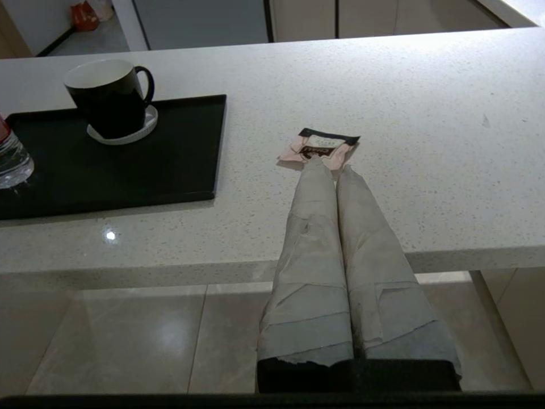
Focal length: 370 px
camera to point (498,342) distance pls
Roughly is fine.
Along the camera's viewing axis, point (498,342) is 106 cm out.
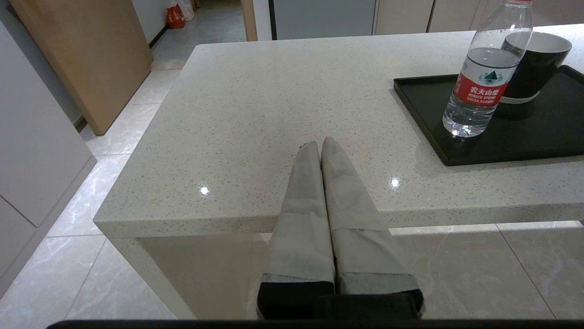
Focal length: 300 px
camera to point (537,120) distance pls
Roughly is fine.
Along the camera's viewing axis, point (537,120) is 48 cm out.
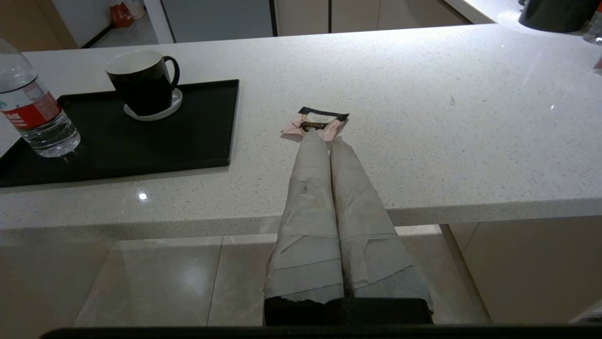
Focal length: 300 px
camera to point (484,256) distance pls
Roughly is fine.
Along the camera's viewing axis, point (484,256) is 103 cm out.
